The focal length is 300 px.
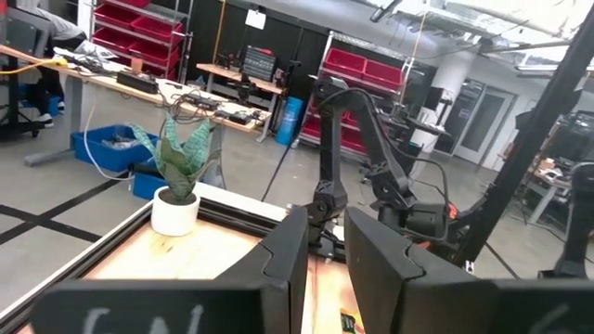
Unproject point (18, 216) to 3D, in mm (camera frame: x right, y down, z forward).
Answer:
(-1616, 270, 1707)

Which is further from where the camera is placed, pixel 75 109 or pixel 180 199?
pixel 75 109

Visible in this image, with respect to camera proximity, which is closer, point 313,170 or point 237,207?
point 237,207

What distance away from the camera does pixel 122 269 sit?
0.520 meters

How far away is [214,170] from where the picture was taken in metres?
2.403

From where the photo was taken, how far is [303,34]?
4452mm

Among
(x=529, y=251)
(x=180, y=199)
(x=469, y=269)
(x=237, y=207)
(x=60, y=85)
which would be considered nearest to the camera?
(x=180, y=199)

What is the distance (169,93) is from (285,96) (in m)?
2.536

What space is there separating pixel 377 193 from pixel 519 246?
3.763m

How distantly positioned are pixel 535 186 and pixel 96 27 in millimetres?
7092

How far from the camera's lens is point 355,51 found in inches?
174.23

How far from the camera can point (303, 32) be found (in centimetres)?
443.5

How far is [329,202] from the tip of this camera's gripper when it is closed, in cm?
57.7

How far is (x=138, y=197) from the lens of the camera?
2.257 meters

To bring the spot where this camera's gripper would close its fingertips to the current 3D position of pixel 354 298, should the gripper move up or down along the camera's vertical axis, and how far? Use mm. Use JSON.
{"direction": "down", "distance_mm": 252}

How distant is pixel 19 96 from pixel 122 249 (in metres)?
2.921

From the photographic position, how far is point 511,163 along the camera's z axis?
0.627 meters

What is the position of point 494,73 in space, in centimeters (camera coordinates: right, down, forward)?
(306.1, -150.9, 467.6)

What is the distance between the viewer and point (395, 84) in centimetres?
431.6

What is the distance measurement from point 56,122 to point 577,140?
6696 mm

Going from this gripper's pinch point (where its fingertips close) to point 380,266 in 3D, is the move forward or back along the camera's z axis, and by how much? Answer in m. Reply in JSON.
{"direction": "back", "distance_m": 0.041}

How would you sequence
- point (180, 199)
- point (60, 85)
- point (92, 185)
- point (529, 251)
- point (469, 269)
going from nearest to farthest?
point (180, 199)
point (469, 269)
point (92, 185)
point (60, 85)
point (529, 251)

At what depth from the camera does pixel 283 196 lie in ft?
9.862

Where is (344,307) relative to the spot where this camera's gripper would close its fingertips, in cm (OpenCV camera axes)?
(8.0, 25.6, 48.7)

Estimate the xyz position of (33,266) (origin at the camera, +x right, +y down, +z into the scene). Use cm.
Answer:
(-128.3, 46.9, 143.5)

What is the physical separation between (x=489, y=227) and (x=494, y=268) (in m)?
2.637

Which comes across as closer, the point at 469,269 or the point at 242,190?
the point at 469,269
